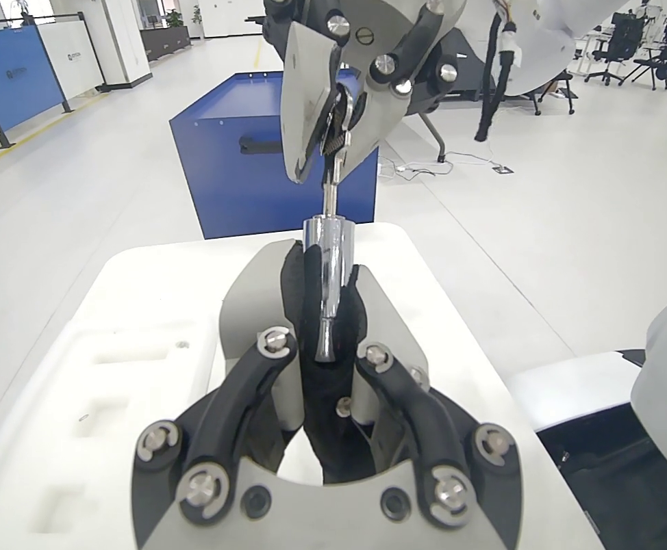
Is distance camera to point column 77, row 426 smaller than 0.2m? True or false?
False
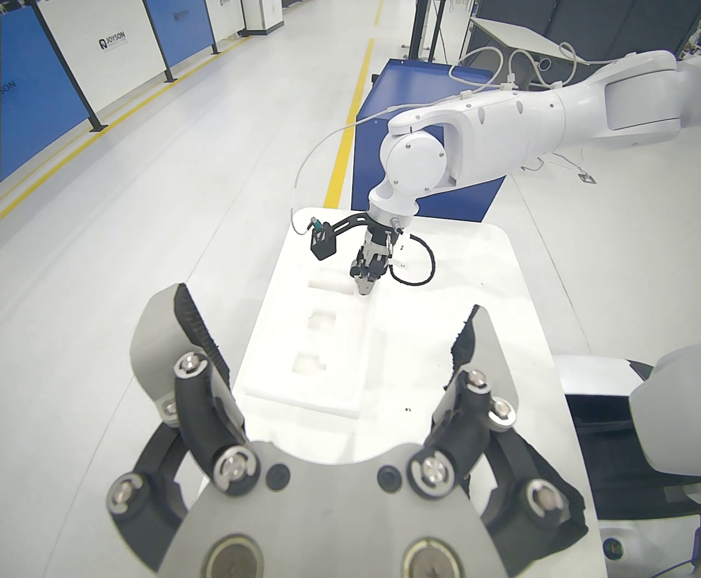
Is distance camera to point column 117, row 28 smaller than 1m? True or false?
False
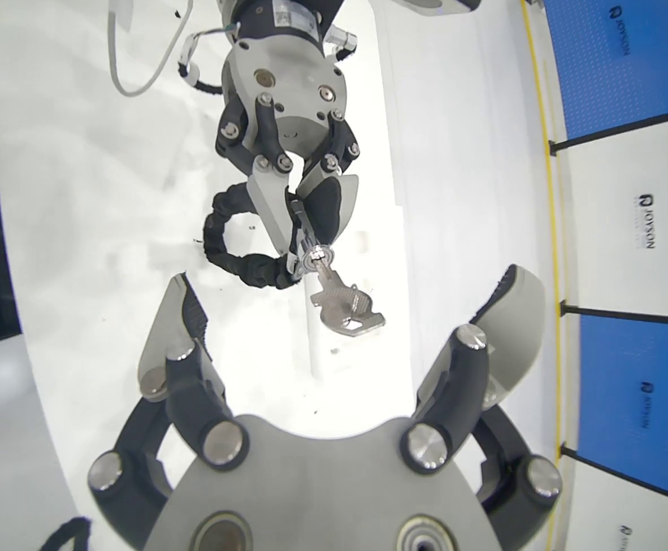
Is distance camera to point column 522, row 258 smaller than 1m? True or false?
False
